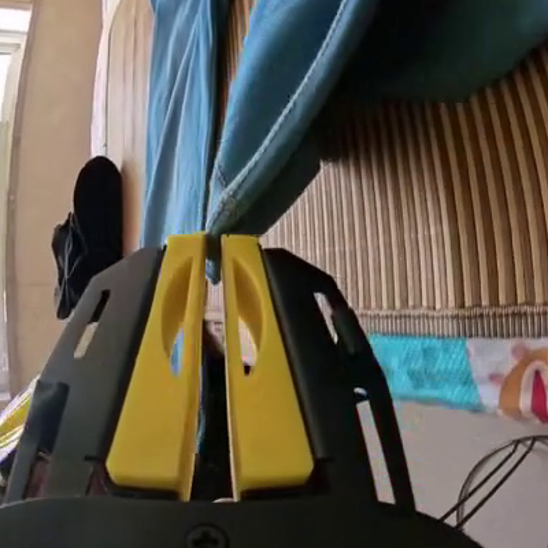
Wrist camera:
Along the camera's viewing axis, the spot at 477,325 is 18.7 centimetres out.
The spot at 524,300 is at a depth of 16.8 centimetres.
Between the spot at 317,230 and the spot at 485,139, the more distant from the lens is the spot at 317,230.
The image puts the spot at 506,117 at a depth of 16.8 centimetres.
